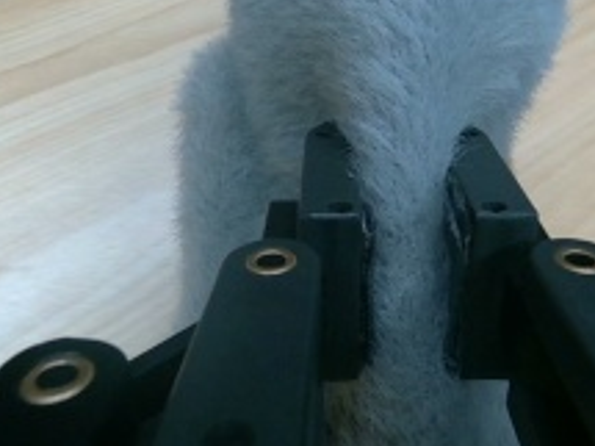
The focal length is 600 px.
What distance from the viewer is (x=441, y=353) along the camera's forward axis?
9.4 centimetres

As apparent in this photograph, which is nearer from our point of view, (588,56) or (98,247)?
(98,247)

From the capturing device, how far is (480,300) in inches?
3.34

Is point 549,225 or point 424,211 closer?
point 424,211

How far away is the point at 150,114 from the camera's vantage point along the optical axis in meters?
0.22

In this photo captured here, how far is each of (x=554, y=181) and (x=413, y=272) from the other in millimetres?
157

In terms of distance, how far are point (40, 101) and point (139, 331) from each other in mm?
89

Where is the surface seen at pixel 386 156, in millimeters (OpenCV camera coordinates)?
(15, -11, 97)

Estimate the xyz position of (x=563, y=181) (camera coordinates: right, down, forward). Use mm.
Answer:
(104, -16, 227)

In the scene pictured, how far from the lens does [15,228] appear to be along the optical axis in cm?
19.6

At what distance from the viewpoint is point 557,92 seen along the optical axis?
0.801 feet

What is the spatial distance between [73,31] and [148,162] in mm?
62

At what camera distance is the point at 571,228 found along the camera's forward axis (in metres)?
0.22

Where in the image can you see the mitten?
(394, 29)

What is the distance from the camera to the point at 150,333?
0.19m

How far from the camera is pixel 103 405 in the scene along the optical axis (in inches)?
2.36

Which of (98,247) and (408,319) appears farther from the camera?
(98,247)

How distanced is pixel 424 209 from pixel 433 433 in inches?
1.37
